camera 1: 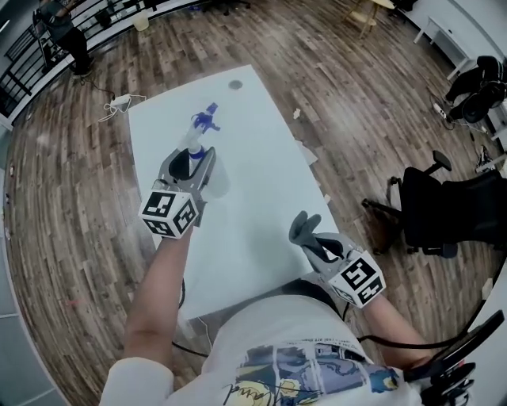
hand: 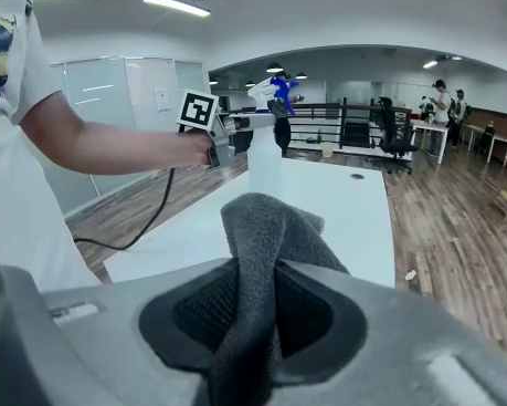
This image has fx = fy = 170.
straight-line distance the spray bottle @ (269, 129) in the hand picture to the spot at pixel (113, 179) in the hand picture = 3.3 m
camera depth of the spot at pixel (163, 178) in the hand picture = 2.9 m
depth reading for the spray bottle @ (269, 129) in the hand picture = 0.3 m
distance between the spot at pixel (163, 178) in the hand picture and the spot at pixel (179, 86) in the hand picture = 2.1 m
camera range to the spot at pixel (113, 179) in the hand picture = 2.4 m
